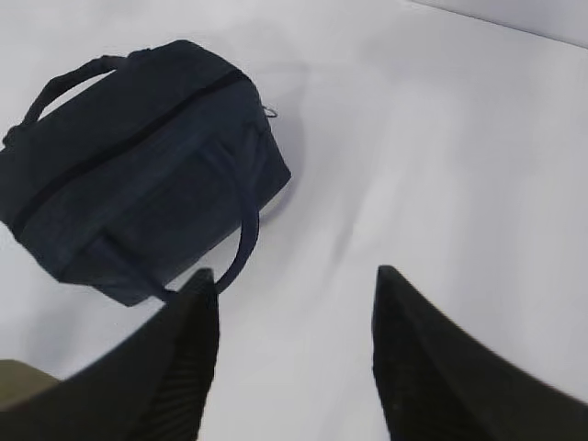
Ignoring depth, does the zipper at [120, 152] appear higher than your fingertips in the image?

yes

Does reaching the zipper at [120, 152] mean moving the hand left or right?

left

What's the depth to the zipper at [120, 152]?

34.9 cm

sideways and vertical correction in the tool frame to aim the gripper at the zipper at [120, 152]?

12.7 cm left; 3.5 cm down

